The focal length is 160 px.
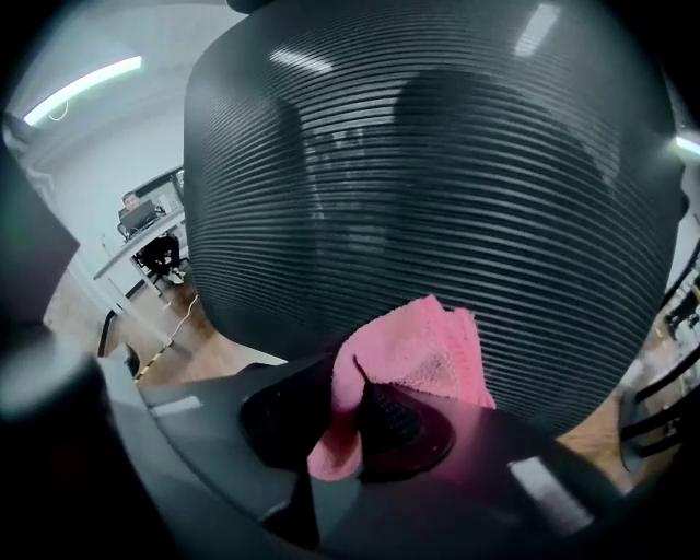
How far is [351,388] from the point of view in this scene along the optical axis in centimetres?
7.9

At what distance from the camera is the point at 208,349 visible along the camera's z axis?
815 millimetres

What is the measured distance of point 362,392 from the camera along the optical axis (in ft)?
0.26

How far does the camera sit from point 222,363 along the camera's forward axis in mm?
751
